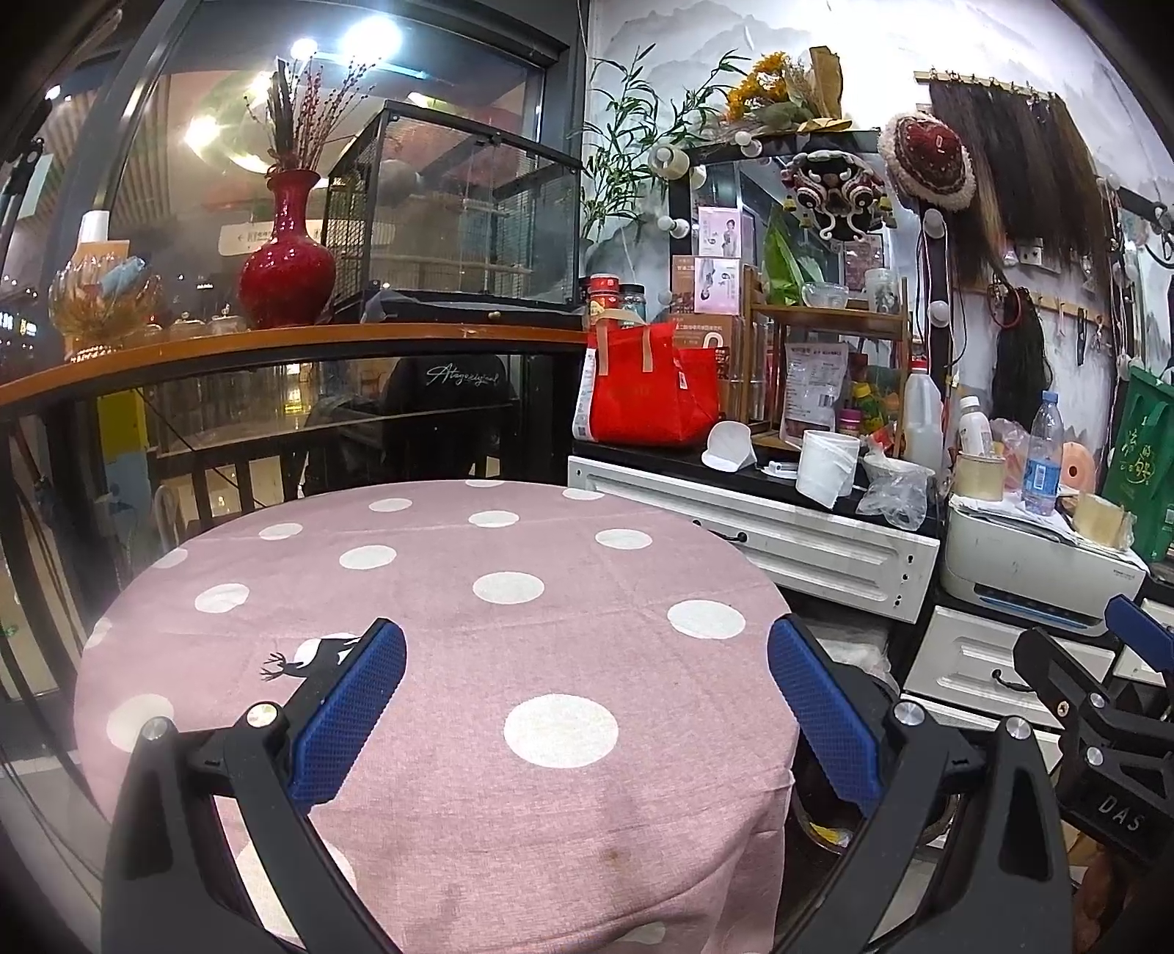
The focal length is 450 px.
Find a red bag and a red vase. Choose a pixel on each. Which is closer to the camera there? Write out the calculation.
Red bag: at (654, 395), depth ≈ 89.9 cm
Red vase: at (287, 279), depth ≈ 69.6 cm
Comparison: 69.6 < 89.9
Closer: red vase
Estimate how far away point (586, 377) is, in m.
1.008
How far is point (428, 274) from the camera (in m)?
0.840
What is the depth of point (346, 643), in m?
0.323
